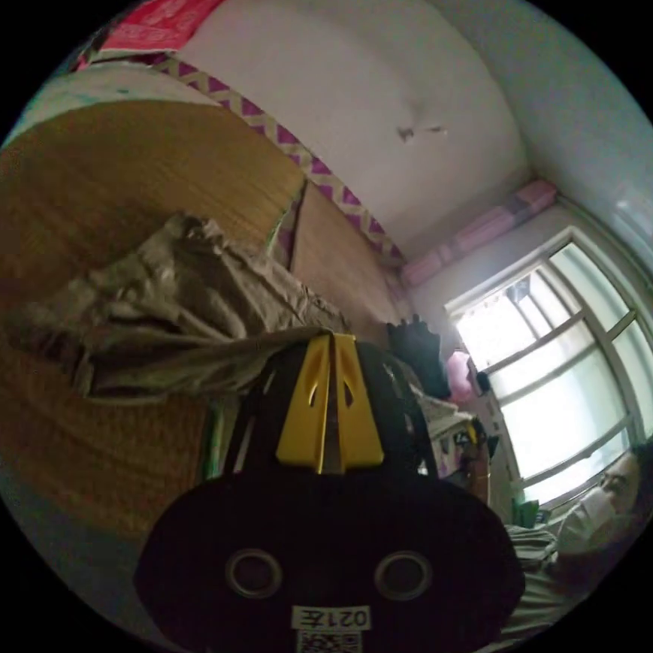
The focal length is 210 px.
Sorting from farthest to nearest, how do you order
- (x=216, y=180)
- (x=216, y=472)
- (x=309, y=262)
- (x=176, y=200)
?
(x=309, y=262)
(x=216, y=180)
(x=176, y=200)
(x=216, y=472)

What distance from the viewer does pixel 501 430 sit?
1.20 metres

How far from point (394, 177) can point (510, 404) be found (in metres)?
2.22

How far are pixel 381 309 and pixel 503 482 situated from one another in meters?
1.68

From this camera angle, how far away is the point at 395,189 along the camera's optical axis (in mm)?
1674

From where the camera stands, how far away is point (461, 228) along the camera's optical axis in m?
2.00

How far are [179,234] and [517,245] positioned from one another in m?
2.65

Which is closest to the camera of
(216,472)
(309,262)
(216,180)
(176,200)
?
(216,472)

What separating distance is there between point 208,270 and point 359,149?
1784 mm

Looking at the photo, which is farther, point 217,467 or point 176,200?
point 176,200

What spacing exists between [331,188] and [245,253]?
1579 mm

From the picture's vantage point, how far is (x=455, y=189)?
1.64 metres

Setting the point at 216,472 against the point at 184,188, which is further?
the point at 184,188

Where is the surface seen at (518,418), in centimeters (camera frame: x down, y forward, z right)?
(74.5, 118.5, 157.3)

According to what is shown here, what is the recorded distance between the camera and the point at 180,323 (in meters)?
0.25

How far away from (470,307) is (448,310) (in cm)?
23.3

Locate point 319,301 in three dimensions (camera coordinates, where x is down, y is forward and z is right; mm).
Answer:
(-74, 634, -20)

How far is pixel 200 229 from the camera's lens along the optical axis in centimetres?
34.3

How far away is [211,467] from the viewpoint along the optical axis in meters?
0.22

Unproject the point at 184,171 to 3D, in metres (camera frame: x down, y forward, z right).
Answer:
(-0.428, 0.415, -0.397)

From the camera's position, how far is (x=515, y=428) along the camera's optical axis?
1.16 meters

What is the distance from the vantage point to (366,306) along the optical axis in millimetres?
982

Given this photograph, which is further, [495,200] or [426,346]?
[495,200]
